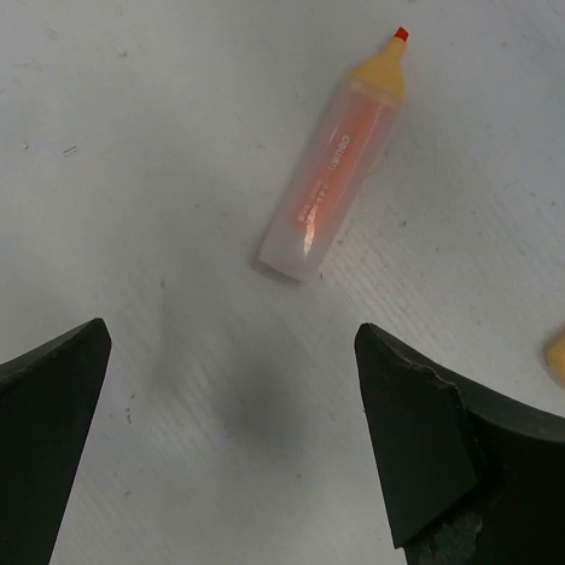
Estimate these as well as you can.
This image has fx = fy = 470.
The orange marker at pixel (344, 149): how long? Use millimeters. Return JSON.
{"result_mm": 103}
I'm about to grab the orange marker at pixel (344, 149). How wide is it? Use millimeters. Return JSON.
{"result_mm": 25}
What depth would a depth sensor at the camera report for the orange marker at pixel (344, 149)? Use millimeters. Return JSON.
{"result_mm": 173}
